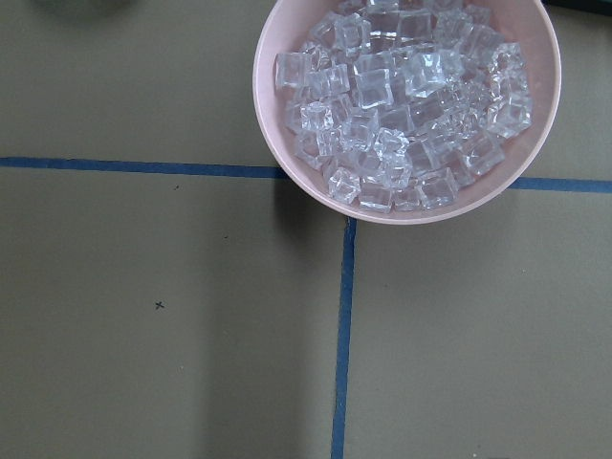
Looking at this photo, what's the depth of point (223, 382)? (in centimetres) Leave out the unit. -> 39.1
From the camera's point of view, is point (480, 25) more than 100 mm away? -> Yes
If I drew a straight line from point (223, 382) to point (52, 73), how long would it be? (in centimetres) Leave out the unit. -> 33.7
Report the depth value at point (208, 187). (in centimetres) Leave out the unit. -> 40.5
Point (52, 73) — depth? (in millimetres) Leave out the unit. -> 427
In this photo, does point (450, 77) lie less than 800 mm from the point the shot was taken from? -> Yes
